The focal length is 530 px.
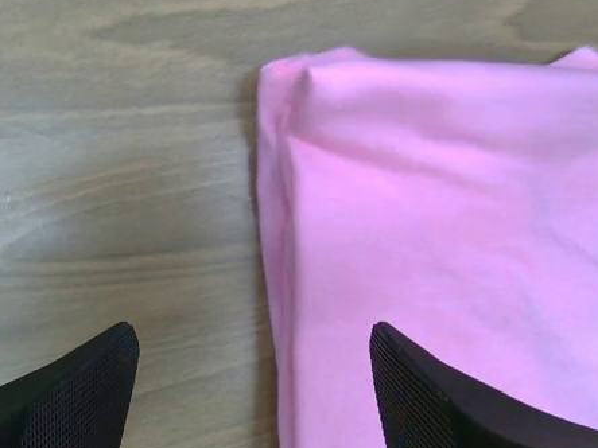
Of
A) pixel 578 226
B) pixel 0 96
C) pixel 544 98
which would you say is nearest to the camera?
pixel 0 96

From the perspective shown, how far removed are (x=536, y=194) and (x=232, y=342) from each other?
0.522 feet

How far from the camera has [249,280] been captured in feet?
0.738

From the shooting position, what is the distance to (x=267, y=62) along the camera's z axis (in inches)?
8.82

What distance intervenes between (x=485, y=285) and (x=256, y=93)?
13.4 cm

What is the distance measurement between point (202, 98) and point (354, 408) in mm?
144

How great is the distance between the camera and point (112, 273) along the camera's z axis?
8.05 inches

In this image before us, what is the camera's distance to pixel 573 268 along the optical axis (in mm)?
264

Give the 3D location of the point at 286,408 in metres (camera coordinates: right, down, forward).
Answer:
(-0.006, 0.078, 0.218)

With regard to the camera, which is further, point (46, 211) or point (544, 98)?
point (544, 98)

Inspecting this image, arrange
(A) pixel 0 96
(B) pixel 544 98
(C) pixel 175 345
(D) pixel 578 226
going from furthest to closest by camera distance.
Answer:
1. (D) pixel 578 226
2. (B) pixel 544 98
3. (C) pixel 175 345
4. (A) pixel 0 96

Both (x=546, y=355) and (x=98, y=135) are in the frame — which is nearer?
(x=98, y=135)

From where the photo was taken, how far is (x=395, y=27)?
0.802 ft

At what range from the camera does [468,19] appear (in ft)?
0.846

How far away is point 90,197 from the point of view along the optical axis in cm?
20.1

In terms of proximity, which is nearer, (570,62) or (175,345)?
(175,345)

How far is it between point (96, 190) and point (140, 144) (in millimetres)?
25

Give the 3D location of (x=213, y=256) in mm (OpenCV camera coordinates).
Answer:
(-36, 14, 219)

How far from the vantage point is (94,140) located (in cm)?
20.1

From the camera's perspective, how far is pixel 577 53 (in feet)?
0.908

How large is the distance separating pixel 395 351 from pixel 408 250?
114 mm

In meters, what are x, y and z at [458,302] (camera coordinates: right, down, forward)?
(0.072, 0.036, 0.240)

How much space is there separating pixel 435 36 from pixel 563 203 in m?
0.101
